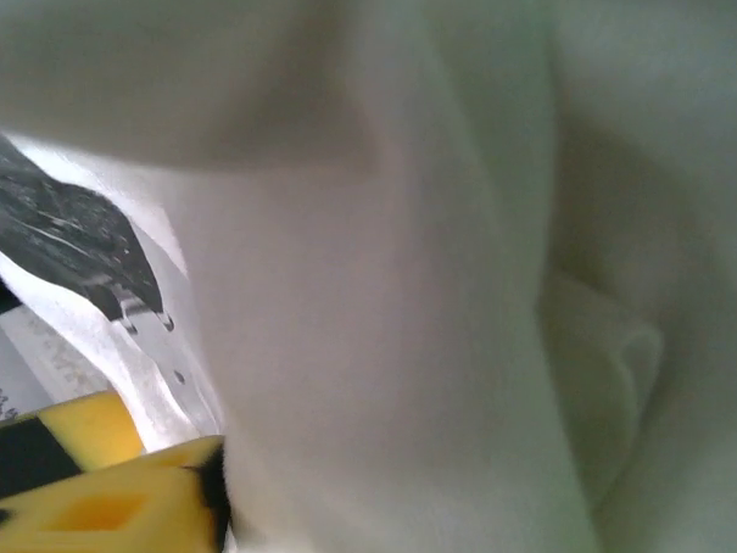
Question: Could you check which is nearer to the camera, the spot at [670, 413] or the spot at [87, 457]?
A: the spot at [670, 413]
B: the spot at [87, 457]
Answer: A

Question: which is nearer, the spot at [543, 268] or the spot at [51, 429]
A: the spot at [543, 268]
B: the spot at [51, 429]
Answer: A

Question: Which one's nearer, the spot at [105, 419] or the spot at [451, 478]?
A: the spot at [105, 419]
B: the spot at [451, 478]
Answer: B

Question: camera to the spot at [294, 492] distance pls
A: 2.8 inches
B: 5.2 inches
C: 9.8 inches
D: 1.5 inches
Answer: A

Question: For the log: distance between the spot at [87, 457] and the spot at [294, 492]?
A: 3.1 inches
B: 4.7 inches
Answer: B

